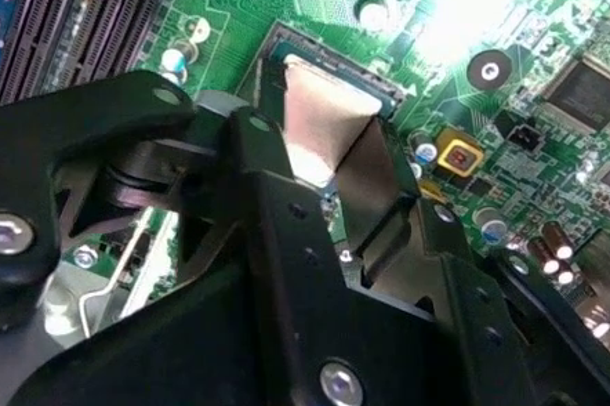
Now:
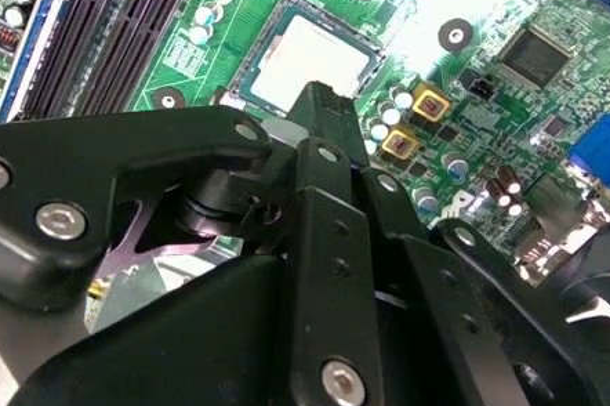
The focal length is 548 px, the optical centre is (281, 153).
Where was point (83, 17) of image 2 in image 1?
[23, 65]
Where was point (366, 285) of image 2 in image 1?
on the gripper
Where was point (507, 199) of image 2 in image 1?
[555, 265]
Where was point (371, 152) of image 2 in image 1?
hidden
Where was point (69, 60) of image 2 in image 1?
hidden
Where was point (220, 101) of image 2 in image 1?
hidden
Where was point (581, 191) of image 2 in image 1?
out of view
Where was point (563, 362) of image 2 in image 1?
on the gripper
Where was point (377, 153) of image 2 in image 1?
hidden
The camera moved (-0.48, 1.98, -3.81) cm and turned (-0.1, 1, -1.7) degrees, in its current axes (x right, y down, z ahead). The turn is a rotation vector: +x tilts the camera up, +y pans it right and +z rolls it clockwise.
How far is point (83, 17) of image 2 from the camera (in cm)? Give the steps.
Match in image 1: (23, 65)
Lens distortion: small
Without the rotation = (23, 65) rotated by (0.1, -1, 1.7) degrees = (14, 55)
Parallax in x = 14 - 83 = -69 px
Pixels from centre = 14 - 281 = -267 px
Depth = (focal length * move right - pixels from centre * move ahead) / parallax = (548 * (-0.48) - (-267) * (-3.81)) / (-69) = (-263.04 - 1017.27) / (-69) = -1280.31 / (-69) = 18.6 cm
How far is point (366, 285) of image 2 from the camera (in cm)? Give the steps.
Match in image 1: it moves with the camera, so can't triangulate
Depth by eye ~ 8.2 cm
